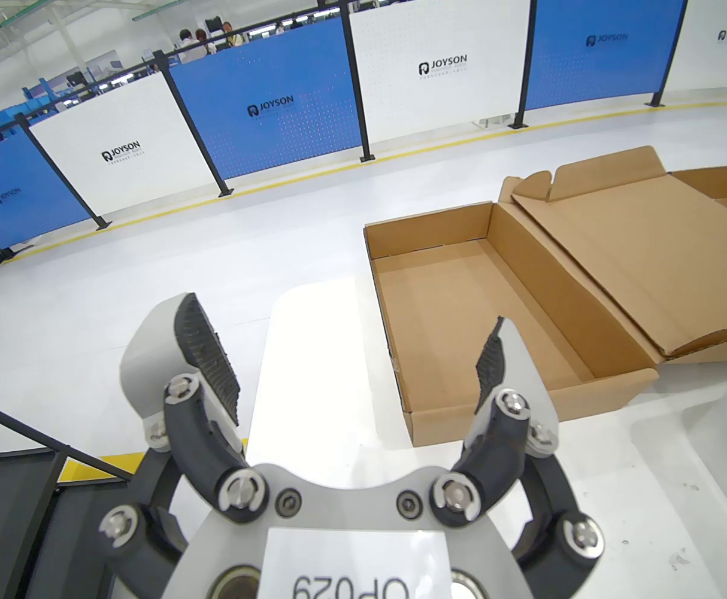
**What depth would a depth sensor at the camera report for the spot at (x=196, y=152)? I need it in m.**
about 2.52 m

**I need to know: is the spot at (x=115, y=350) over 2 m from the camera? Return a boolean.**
false

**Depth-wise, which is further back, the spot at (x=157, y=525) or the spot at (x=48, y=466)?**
the spot at (x=48, y=466)

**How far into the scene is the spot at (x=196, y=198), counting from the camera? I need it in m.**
about 2.72 m

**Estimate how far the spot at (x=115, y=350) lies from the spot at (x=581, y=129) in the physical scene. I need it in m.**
about 3.79 m

